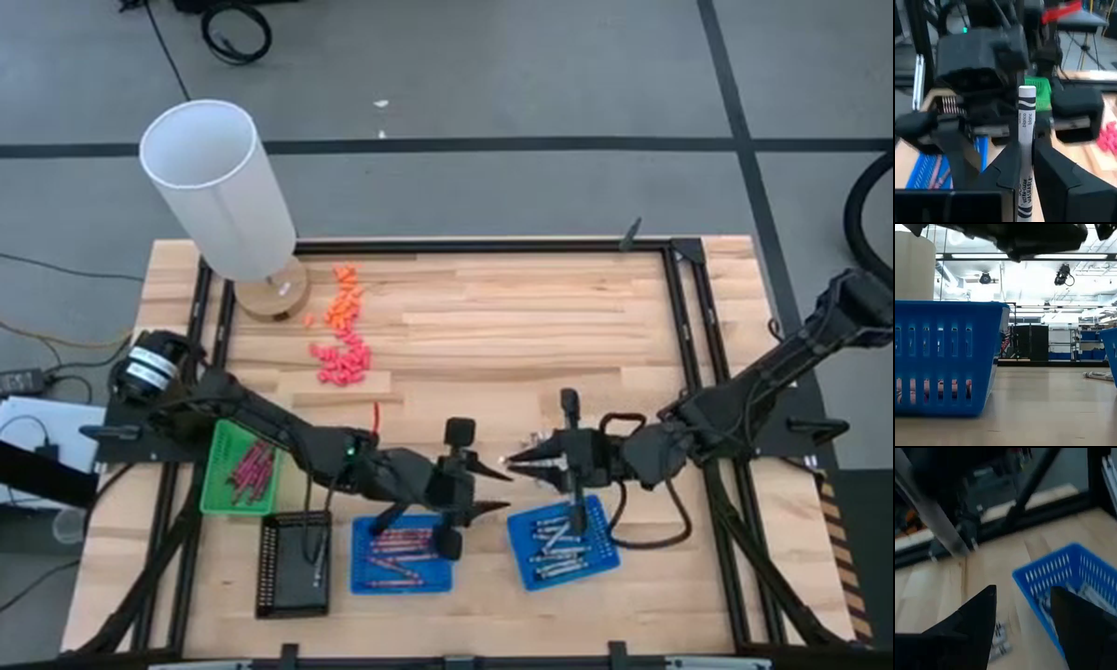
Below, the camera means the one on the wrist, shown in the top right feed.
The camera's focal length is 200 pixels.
Determine how far the end effector tips are from the silvery white crayon @ (1026, 133). Roughly is fine. Tell me briefly.
1 cm away.
